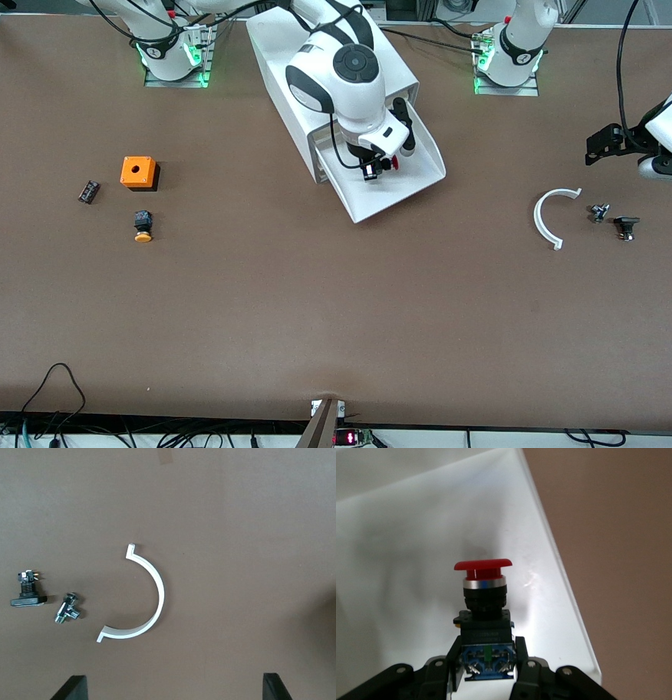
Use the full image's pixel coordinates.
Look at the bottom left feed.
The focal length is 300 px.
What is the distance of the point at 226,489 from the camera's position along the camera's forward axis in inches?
20.56

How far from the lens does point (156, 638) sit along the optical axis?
0.59 metres

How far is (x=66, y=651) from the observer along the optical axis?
0.61m

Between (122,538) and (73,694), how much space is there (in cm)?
43.4

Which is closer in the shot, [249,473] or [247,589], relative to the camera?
[249,473]

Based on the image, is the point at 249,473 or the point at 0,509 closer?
the point at 249,473

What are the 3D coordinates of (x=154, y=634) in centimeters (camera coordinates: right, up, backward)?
(-2.5, -11.7, -58.5)

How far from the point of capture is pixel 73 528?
0.56m

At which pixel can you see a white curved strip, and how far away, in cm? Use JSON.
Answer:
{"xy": [160, 598], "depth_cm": 56.0}

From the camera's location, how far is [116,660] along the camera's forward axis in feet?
1.97

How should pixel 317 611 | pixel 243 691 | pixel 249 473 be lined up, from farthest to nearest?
pixel 243 691 > pixel 317 611 > pixel 249 473

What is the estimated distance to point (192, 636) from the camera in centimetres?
57.9

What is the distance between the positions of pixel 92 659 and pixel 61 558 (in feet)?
0.68

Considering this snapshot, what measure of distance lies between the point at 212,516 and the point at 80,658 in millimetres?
377

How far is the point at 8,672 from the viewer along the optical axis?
62.4 centimetres

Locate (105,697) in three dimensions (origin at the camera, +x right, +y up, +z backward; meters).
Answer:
(-0.125, -0.250, -0.619)

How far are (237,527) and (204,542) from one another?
2.61 inches

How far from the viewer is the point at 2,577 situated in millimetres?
587
